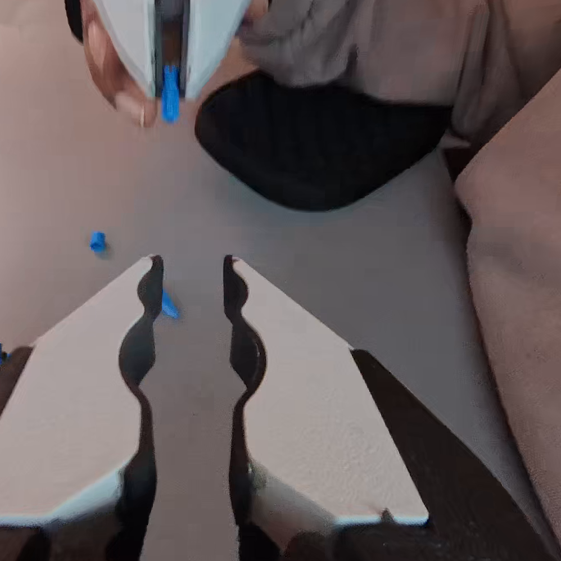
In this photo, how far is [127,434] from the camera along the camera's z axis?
0.071 m

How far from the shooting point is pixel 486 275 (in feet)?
0.859

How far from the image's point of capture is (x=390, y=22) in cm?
31.0

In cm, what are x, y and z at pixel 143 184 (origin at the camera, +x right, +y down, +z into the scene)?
(-8.6, -5.8, 26.7)

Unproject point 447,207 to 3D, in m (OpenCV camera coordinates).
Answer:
(0.102, -0.046, 0.323)

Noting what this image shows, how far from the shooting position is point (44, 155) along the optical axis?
0.261 m

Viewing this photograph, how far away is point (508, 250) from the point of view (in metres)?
0.257

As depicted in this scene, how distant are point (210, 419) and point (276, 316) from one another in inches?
4.08

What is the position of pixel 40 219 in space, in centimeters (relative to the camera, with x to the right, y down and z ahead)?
(-13.4, -3.4, 23.0)

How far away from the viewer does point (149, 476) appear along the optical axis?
0.069 meters

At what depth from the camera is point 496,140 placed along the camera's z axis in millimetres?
289

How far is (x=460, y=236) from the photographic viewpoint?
307 mm

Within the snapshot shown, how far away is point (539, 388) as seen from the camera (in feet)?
0.713
